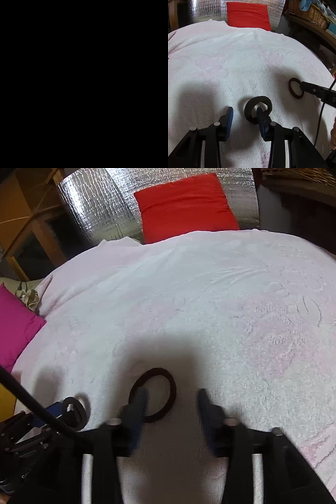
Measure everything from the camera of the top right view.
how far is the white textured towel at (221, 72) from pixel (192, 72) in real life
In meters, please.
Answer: Approx. 0.073 m.
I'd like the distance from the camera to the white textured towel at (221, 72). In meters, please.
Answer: Approx. 0.163 m.
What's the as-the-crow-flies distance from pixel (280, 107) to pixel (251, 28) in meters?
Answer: Approx. 0.516 m.
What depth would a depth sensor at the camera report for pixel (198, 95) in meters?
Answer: Approx. 0.120 m.
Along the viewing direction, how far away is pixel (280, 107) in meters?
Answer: Approx. 0.136 m.
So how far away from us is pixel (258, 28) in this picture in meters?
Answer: Approx. 0.452 m.
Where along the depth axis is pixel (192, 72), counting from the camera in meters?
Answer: Approx. 0.148 m.
